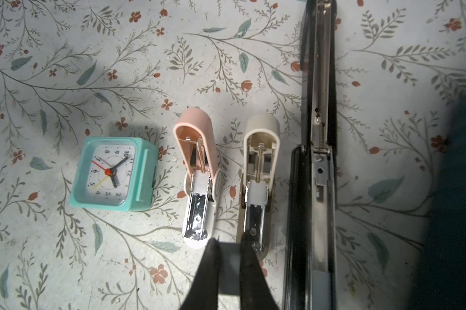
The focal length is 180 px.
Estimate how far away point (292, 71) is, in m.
0.186
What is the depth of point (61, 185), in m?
0.195
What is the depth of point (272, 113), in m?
0.179
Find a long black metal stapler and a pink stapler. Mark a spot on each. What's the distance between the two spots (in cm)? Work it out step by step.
Long black metal stapler: at (309, 292), depth ~ 11.7 cm
Pink stapler: at (194, 127), depth ~ 11.0 cm
Difference in the image plane ~ 12.3 cm
Depth difference = 11.7 - 11.0 = 0.7 cm
Distance = sqrt(difference in the image plane**2 + depth difference**2) = sqrt(12.3**2 + 0.7**2) = 12.3 cm
